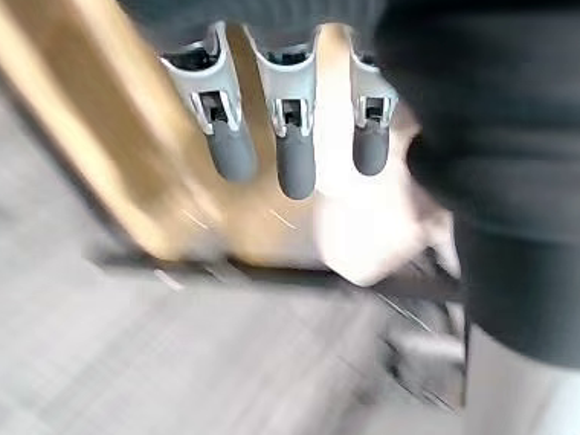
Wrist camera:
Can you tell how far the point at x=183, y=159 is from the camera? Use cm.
around 46.7 cm
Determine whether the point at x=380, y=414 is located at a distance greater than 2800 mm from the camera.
no
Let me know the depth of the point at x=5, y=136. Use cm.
around 58.9 cm
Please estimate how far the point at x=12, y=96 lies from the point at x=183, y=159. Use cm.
around 27.0 cm
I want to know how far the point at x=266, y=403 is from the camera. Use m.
around 0.936 m
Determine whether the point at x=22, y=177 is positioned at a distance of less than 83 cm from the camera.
yes
